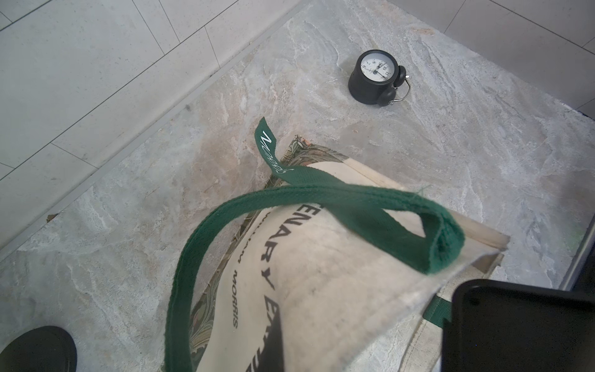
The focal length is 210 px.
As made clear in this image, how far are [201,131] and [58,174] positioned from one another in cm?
26.7

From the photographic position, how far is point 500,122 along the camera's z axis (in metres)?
0.42

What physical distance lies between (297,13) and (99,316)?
2.246ft

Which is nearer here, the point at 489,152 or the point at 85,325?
the point at 85,325

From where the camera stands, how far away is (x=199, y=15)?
398 millimetres

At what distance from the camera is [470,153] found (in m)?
0.40

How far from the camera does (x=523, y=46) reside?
440 mm

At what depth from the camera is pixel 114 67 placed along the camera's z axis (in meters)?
0.36

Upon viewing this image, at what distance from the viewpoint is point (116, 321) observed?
0.31 metres

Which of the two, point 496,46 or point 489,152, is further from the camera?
point 496,46

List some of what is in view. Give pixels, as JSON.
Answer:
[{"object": "green handle", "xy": [321, 196]}, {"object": "cloth", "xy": [321, 273]}]

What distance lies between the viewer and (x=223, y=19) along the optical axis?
1.420ft

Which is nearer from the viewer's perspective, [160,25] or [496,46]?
[160,25]

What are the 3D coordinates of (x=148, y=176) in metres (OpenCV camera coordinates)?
(-0.259, -0.028, 0.380)

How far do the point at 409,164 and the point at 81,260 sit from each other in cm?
58.7

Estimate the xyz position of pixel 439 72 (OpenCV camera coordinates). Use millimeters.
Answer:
(324, -246, 455)

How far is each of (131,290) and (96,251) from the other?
0.09m

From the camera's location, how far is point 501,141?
15.96 inches
